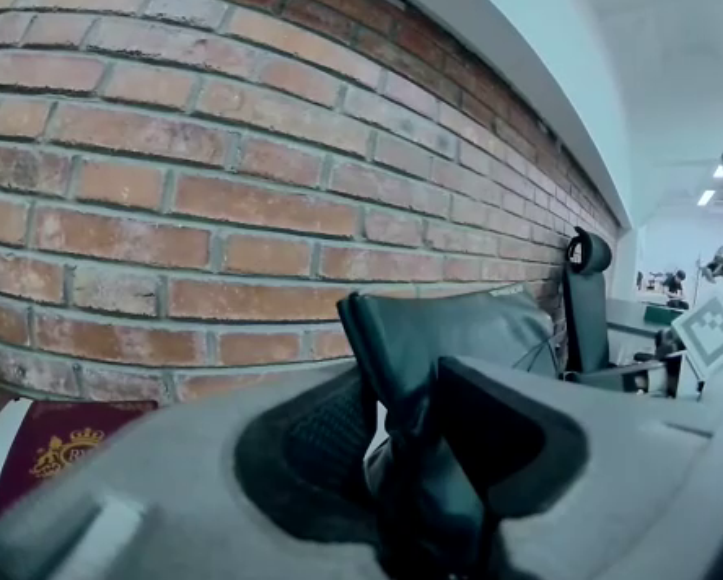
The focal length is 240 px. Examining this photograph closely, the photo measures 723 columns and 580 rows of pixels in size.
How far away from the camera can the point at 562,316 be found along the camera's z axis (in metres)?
0.86

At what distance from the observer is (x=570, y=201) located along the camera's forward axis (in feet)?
2.36

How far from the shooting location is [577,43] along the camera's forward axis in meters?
0.33

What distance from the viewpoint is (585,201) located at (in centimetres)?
82.4

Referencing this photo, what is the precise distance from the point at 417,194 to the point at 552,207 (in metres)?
0.62

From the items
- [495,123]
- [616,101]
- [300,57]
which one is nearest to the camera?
[300,57]

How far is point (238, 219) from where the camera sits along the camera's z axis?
0.894ft

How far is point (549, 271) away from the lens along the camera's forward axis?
69.4 cm

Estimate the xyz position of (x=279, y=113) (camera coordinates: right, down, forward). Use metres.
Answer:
(-0.112, -0.212, 0.256)

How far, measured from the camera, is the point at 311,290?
0.34 m

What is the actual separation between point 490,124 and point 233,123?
0.51 meters

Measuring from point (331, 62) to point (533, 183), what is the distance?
0.62 meters

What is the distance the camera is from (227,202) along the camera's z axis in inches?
10.33

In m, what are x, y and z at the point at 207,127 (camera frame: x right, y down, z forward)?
(-0.185, -0.173, 0.228)

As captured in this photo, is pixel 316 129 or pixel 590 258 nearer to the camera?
pixel 316 129

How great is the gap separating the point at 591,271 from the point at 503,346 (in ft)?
2.80

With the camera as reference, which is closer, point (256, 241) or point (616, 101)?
point (256, 241)

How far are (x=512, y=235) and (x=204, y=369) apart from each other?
66.7 centimetres

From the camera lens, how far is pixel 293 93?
255 mm

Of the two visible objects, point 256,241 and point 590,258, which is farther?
point 590,258

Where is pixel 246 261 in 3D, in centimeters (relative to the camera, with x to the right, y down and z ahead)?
(-13.8, -3.1, 28.9)

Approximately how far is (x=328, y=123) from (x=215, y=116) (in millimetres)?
142

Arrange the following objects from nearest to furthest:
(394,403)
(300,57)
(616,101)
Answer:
(394,403)
(300,57)
(616,101)
